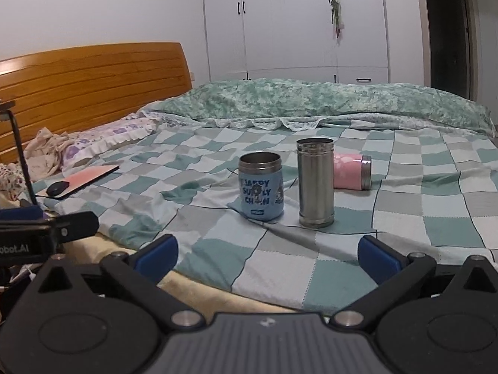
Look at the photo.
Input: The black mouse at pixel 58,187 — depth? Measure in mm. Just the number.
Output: 665
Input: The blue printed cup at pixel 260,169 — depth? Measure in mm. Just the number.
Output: 465
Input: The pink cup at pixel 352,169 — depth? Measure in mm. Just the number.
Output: 560
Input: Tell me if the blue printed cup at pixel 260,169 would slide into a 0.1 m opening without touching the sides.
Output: yes
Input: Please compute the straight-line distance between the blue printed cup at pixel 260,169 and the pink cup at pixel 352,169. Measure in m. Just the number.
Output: 0.209
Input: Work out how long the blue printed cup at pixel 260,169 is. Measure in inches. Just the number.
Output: 5.1
